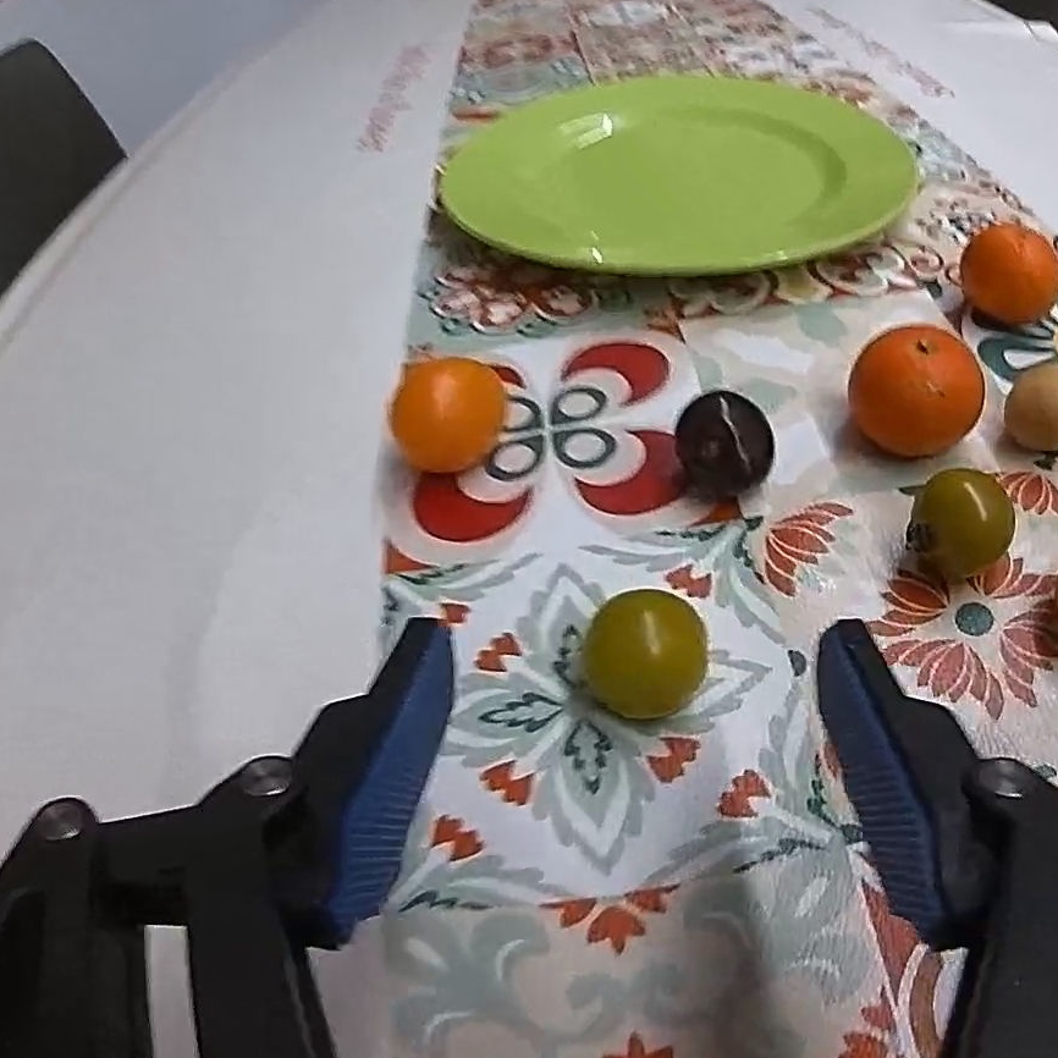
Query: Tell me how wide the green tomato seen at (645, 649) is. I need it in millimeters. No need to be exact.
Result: 26 mm
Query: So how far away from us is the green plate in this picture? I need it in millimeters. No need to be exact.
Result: 343 mm
